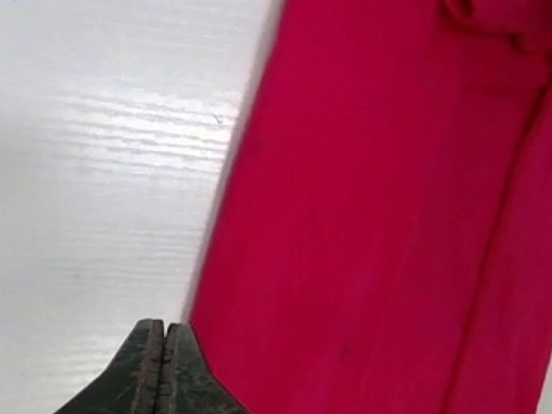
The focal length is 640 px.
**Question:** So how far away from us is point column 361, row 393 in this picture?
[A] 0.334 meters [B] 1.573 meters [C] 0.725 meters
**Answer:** [A] 0.334 meters

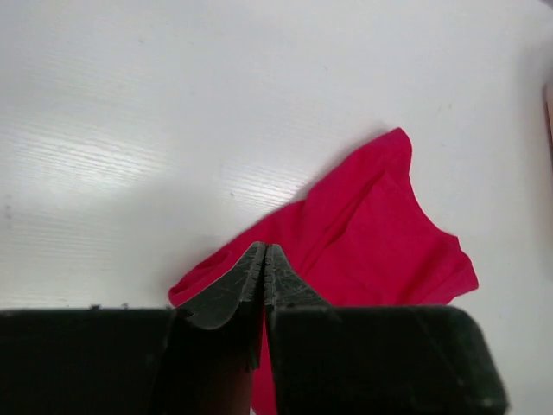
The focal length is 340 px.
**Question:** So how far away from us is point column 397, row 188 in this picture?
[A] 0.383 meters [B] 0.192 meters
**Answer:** [A] 0.383 meters

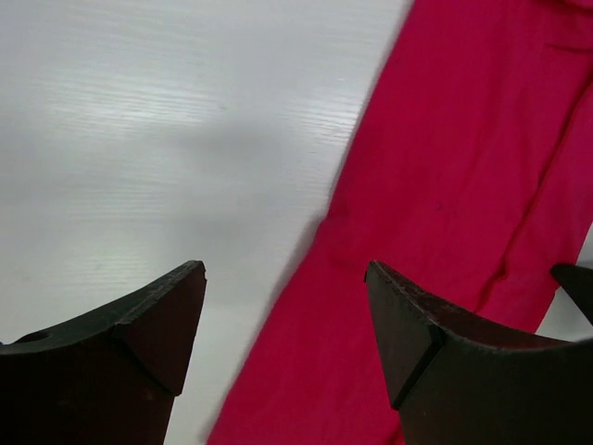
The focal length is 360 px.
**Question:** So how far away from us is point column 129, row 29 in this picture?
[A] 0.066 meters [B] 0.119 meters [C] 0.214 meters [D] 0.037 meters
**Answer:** [C] 0.214 meters

